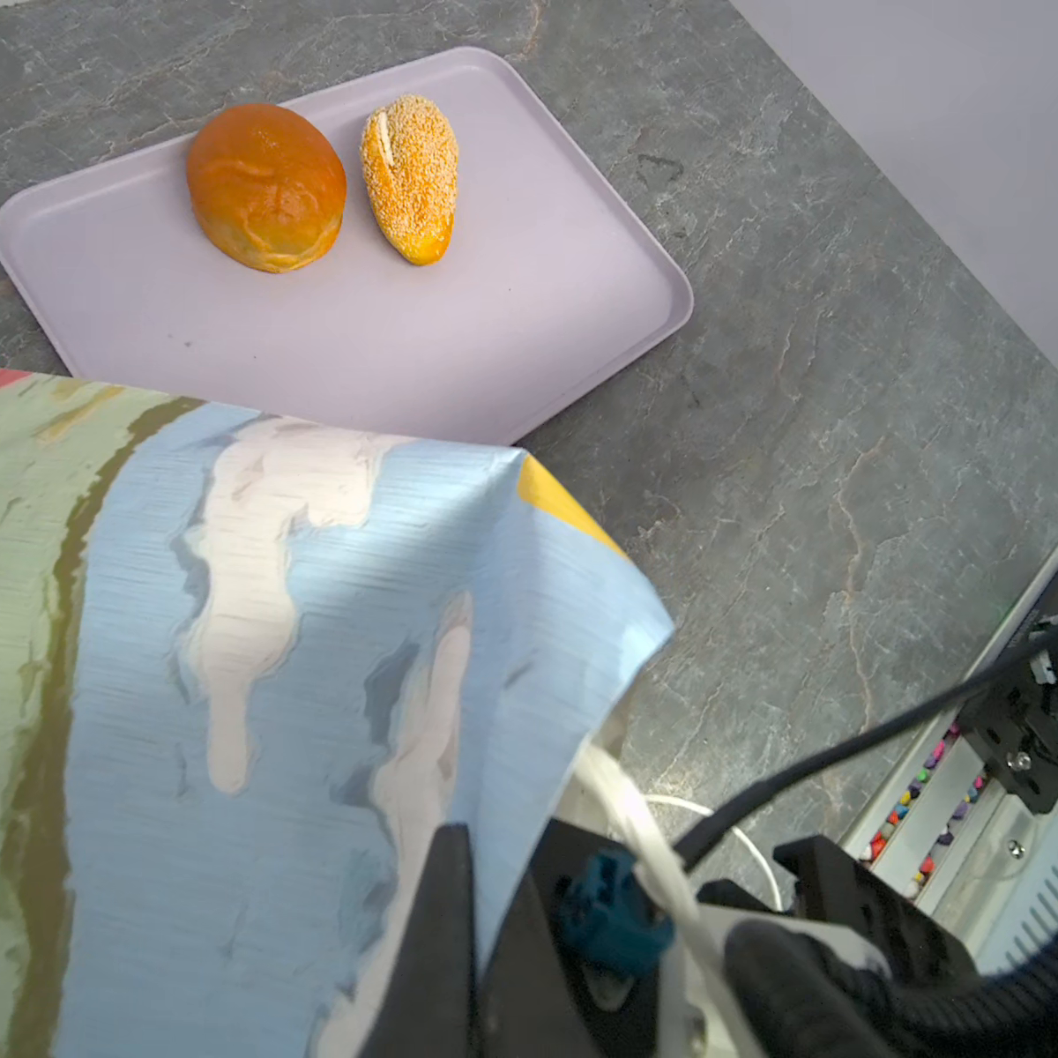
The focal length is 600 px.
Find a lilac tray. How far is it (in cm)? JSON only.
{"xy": [455, 350], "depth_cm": 38.2}
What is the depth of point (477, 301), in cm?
39.9
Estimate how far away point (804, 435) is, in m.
0.433
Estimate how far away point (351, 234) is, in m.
0.392
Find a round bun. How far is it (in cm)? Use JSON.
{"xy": [267, 178], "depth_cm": 33.7}
